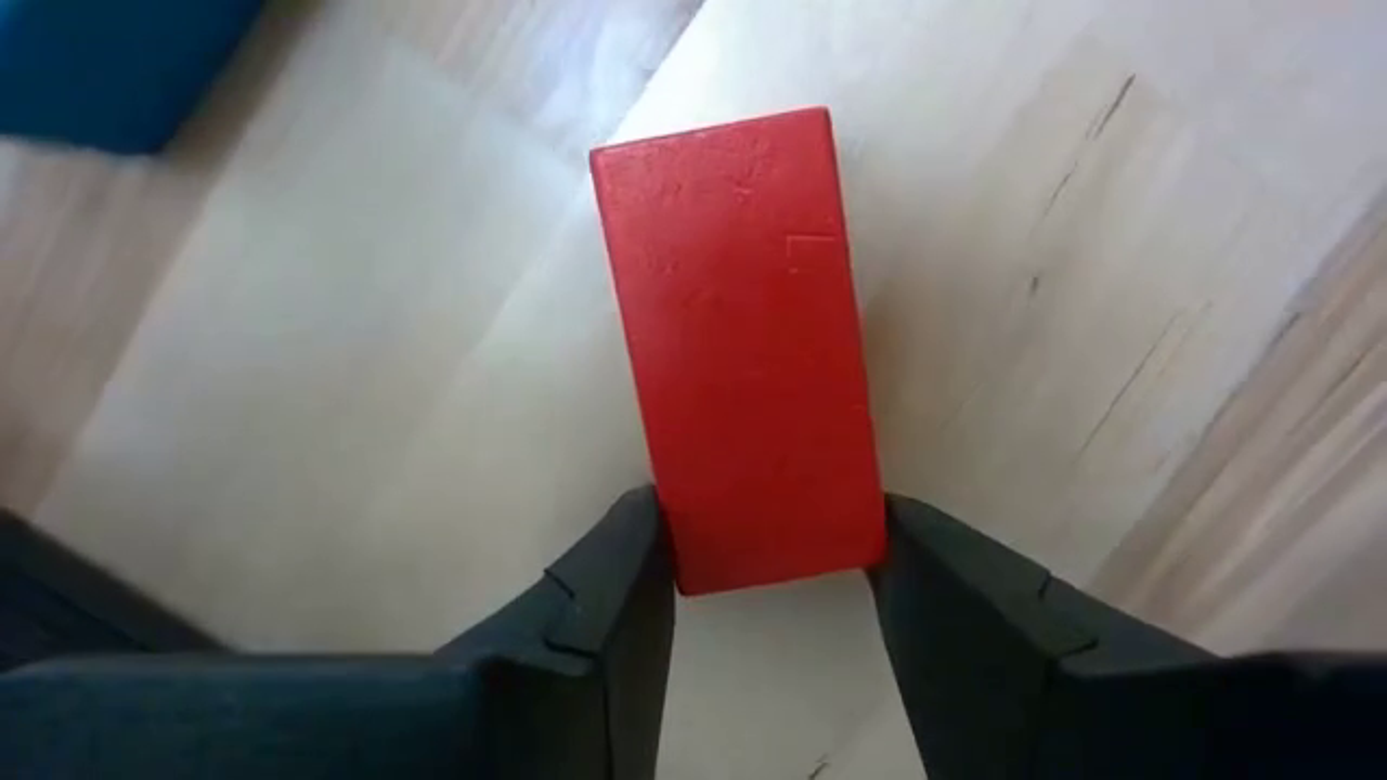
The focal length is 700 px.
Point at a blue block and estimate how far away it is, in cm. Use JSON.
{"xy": [113, 63], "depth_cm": 8.9}
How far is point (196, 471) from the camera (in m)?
0.109
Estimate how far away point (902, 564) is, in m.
0.084
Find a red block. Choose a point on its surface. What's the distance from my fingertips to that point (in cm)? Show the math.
Where the fingertips would meet: at (765, 519), depth ≈ 11.0 cm
Red block: at (720, 202), depth ≈ 8.2 cm
Forward = object depth − fingertip depth = 8.2 − 11.0 = -2.8 cm
Right of the fingertips ≈ -0.8 cm
Down from the fingertips ≈ -4.2 cm
Straight-line distance = √(forward² + right² + down²) = √((-2.8)² + (-0.8)² + (-4.2)²) = 5.1 cm
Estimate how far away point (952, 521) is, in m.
0.089
